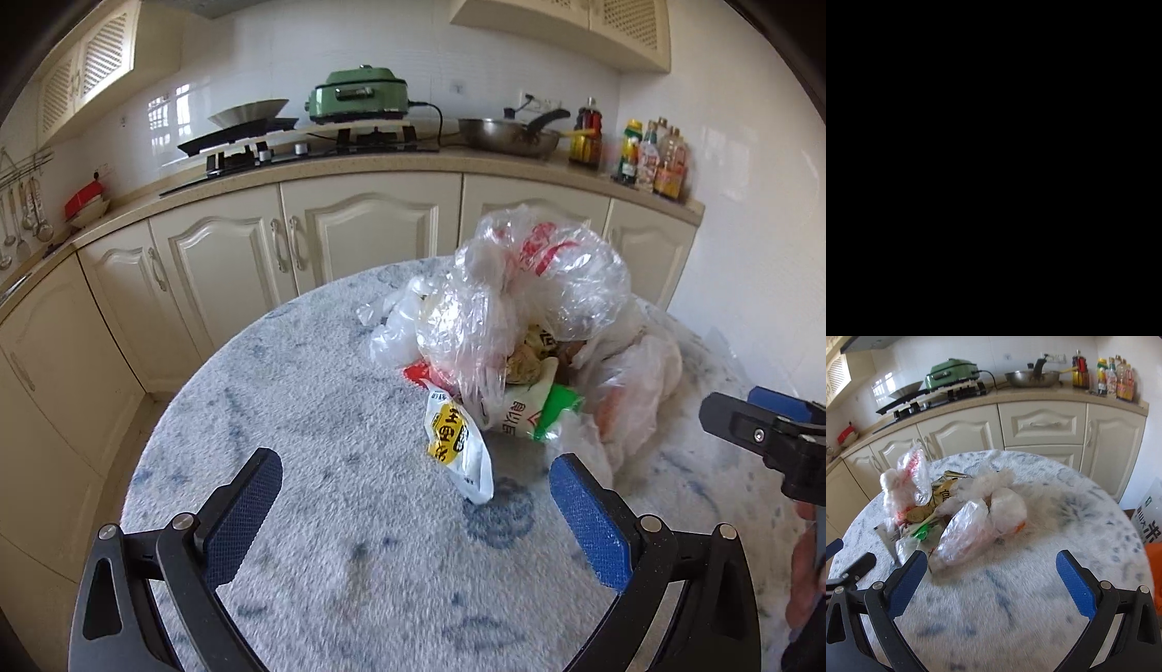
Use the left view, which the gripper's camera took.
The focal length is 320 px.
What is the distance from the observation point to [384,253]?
750 mm

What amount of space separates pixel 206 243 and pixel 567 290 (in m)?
0.823

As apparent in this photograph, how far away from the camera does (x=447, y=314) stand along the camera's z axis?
0.201 m

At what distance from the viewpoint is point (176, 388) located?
99.7 cm

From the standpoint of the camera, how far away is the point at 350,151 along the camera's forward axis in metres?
0.669

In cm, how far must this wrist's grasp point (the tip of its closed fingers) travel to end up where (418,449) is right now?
6.4

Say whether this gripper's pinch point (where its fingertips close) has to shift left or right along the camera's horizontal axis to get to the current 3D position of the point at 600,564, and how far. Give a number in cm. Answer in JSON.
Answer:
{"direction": "right", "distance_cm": 5.1}

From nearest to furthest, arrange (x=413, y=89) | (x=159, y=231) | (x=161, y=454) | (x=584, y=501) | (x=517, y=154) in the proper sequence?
(x=584, y=501), (x=161, y=454), (x=159, y=231), (x=517, y=154), (x=413, y=89)

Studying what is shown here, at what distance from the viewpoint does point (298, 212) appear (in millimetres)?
646

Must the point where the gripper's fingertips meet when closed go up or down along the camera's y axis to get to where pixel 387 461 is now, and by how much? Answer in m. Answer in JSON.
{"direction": "down", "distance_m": 0.025}

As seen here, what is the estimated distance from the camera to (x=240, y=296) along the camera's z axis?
780 mm

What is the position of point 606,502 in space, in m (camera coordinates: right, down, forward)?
(0.054, 0.040, 0.074)

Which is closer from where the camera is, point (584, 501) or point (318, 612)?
point (584, 501)

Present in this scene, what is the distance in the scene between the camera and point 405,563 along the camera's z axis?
5.49 inches

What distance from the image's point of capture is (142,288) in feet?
2.287

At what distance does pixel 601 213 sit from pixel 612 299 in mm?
730

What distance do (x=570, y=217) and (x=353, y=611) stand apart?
87.1cm

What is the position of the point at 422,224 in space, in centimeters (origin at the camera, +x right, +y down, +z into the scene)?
(1.5, -31.8, 70.5)

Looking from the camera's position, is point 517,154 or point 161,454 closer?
point 161,454

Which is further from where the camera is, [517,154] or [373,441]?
[517,154]

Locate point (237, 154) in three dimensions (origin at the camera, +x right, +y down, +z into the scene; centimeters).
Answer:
(-51.0, -58.9, 67.9)

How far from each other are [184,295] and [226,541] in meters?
0.949

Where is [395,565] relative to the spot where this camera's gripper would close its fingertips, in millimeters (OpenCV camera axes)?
(-10, 67, 7)

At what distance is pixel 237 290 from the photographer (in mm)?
765

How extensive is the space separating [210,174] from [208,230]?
0.658 feet

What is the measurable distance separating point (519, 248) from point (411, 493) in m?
0.167

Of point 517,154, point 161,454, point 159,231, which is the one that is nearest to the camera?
point 161,454
